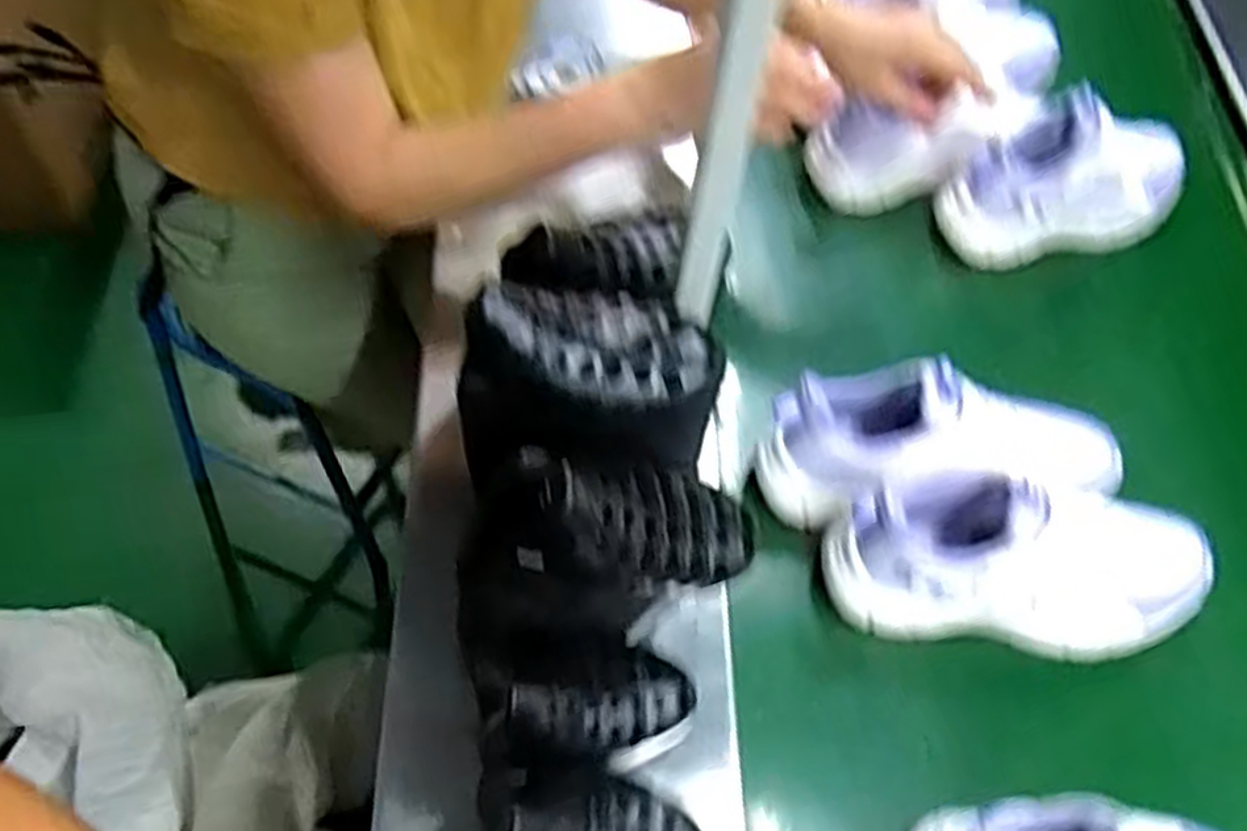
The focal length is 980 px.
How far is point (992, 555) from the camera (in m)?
0.65
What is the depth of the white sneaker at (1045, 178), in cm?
87.6
